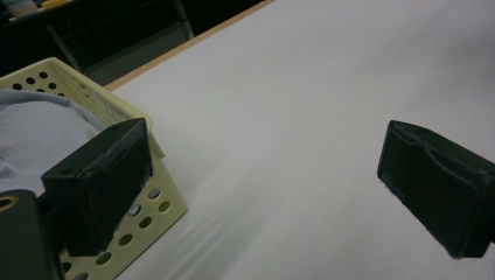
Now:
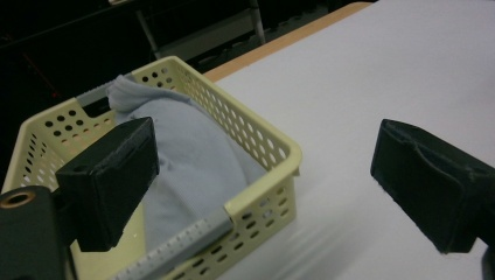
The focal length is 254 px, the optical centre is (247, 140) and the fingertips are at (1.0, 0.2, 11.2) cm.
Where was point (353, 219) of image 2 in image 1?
[249, 201]
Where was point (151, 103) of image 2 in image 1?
[9, 107]
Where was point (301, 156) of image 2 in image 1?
[151, 128]
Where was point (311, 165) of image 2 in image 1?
[210, 151]
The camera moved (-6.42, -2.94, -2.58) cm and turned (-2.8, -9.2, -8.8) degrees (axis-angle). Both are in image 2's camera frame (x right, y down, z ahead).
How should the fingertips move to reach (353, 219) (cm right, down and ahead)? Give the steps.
Match in image 1: (249, 201)
Lens distortion: small
Corrected for the turn = (249, 201) rotated by (2.8, 9.2, 8.8) degrees = (281, 191)
Shift in x = 281 - 353 = -72 px
Pixels from centre = 281 - 247 = 34 px
Depth = (focal length * move right - pixels from centre * move ahead) / shift = (254 * (-6.42) - 34 * (-2.58)) / (-72) = (-1630.68 - (-87.72)) / (-72) = -1542.96 / (-72) = 21.4 cm
Right of the camera = (x - centre x) * depth / focal length = (353 - 247) * 21.4 / 254 = 8.9 cm
Down from the camera = (y - centre y) * depth / focal length = (219 - 140) * 21.4 / 254 = 6.7 cm
From the fingertips = (right, down, depth) - fingertips = (8.9, 6.7, 21.4) - (1.0, 0.2, 11.2) = (7.9, 6.5, 10.2) cm
Is that point where the fingertips would close? no
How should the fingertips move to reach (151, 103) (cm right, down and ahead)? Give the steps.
Match in image 1: (9, 107)
Lens distortion: small
Corrected for the turn = (9, 107) rotated by (2.8, 9.2, 8.8) degrees = (82, 70)
Shift in x = 82 - 151 = -69 px
Pixels from centre = 82 - 247 = -165 px
Depth = (focal length * move right - pixels from centre * move ahead) / shift = (254 * (-6.42) - (-165) * (-2.58)) / (-69) = (-1630.68 - 425.7) / (-69) = -2056.38 / (-69) = 29.8 cm
Right of the camera = (x - centre x) * depth / focal length = (151 - 247) * 29.8 / 254 = -11.3 cm
Down from the camera = (y - centre y) * depth / focal length = (103 - 140) * 29.8 / 254 = -4.3 cm
From the fingertips = (right, down, depth) - fingertips = (-11.3, -4.3, 29.8) - (1.0, 0.2, 11.2) = (-12.3, -4.5, 18.6) cm
Is that point where the fingertips would close? no
